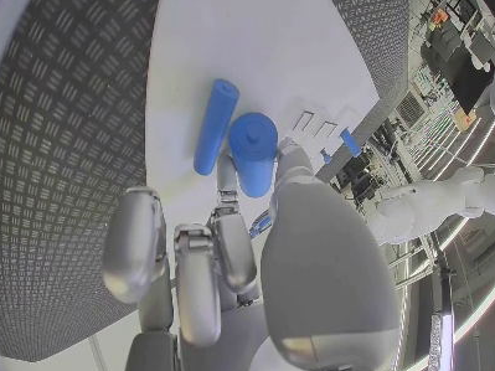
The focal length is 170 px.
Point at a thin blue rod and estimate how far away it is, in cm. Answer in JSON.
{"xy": [215, 128], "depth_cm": 8.1}
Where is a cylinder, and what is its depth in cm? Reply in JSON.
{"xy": [254, 151], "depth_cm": 10.7}
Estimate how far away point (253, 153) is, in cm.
10.7
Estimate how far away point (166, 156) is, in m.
0.09
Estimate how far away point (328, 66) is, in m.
0.12
